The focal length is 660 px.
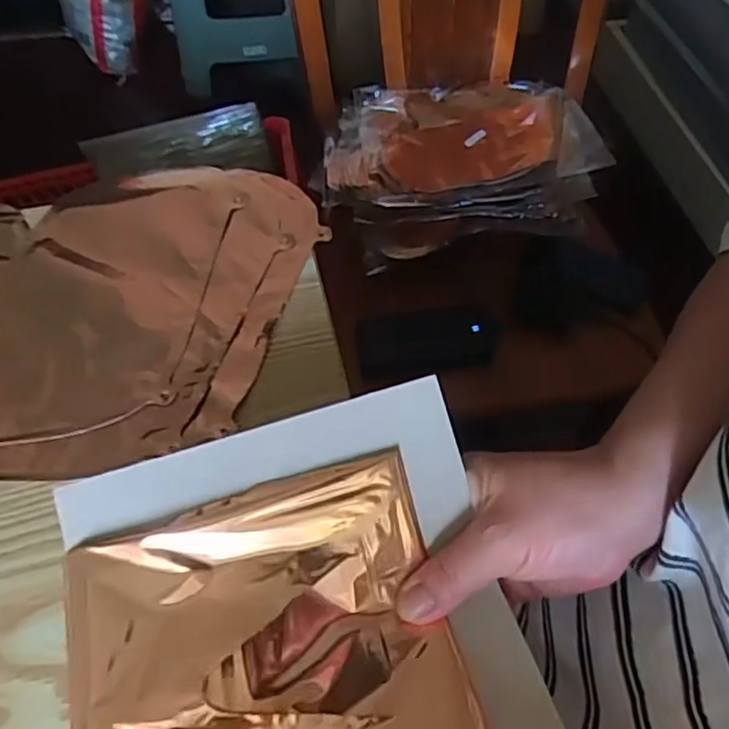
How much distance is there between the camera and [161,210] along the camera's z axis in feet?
1.586

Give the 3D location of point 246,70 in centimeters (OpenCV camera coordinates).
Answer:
(-32.9, -84.2, 190.7)

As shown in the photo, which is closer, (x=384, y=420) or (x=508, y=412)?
(x=384, y=420)

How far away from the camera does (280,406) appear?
37.7cm

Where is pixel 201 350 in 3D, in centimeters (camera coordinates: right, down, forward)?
(-9.2, -0.9, 40.0)

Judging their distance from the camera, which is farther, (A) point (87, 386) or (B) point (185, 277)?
(B) point (185, 277)

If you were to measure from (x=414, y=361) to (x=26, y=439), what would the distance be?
1.465 ft

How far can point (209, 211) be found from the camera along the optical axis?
1.539 ft

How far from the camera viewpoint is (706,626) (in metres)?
0.272

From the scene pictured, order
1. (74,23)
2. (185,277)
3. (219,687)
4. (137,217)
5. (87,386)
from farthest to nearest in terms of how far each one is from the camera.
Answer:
(74,23) → (137,217) → (185,277) → (87,386) → (219,687)

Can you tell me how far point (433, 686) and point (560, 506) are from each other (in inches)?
3.53

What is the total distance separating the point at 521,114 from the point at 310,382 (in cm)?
64.5

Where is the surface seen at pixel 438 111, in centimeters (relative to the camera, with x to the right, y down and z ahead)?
(10.4, -34.8, 88.3)

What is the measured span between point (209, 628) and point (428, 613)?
87 millimetres

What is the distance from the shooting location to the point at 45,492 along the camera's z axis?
0.363 m

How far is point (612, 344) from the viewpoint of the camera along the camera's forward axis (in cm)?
79.2

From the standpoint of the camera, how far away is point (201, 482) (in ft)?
0.972

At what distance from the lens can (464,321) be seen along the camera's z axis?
2.559ft

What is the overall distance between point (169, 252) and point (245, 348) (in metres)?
0.102

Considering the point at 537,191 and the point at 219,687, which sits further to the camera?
the point at 537,191

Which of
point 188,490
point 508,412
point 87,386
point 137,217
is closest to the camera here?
point 188,490

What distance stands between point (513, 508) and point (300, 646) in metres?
0.102

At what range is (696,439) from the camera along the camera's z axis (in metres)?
0.288
